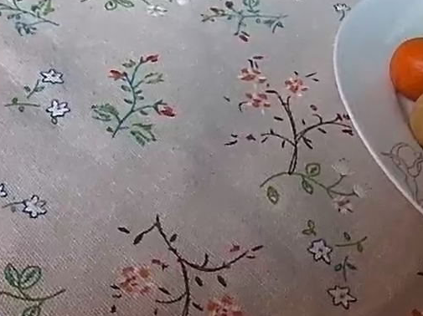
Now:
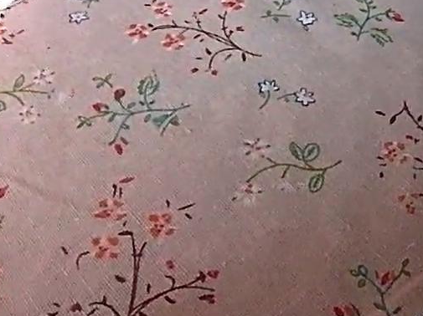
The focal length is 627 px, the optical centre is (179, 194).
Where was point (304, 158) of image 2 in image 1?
[20, 284]
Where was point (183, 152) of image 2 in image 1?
out of view
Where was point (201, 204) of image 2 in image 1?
out of view
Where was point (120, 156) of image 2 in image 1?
out of view
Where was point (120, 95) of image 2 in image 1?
out of view
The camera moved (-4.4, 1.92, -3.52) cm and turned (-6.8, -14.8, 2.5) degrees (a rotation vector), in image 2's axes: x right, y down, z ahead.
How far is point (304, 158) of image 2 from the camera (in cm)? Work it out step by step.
Same point in image 1: (20, 284)
Lens distortion: too large to triangulate
Depth by eye ≈ 22.6 cm
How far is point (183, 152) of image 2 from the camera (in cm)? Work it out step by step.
Same point in image 1: out of view, so can't triangulate
Depth by eye ≈ 23.2 cm
